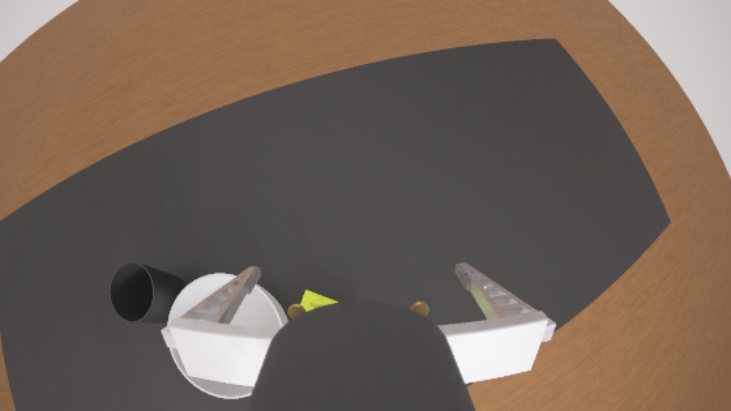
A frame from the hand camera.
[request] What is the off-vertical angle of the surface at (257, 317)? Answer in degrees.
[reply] 90
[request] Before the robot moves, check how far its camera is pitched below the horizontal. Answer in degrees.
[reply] 70
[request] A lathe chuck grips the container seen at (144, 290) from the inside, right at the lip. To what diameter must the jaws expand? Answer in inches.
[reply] 2.7
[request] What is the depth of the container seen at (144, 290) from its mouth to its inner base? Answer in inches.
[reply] 3.4
